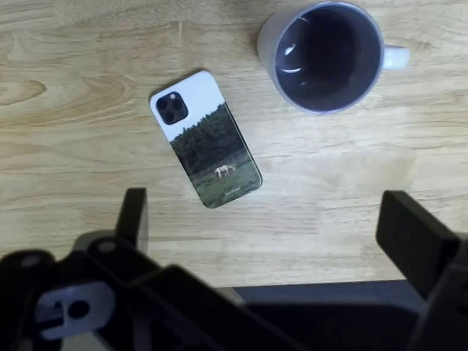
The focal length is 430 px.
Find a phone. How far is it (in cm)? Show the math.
Location: (209, 139)
Edge pixels: (176, 81), (234, 200)
Apparent size = √((234 - 176)² + (200 - 81)²) = 132 px
True size ≈ 15.3 cm
Depth = focal length × true size / apparent size = 430 × 15.3 / 132 = 49.8 cm
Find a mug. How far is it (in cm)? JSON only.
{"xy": [326, 57], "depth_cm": 42.9}
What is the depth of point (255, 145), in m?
0.483
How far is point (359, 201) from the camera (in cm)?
50.5
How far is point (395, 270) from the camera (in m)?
0.536
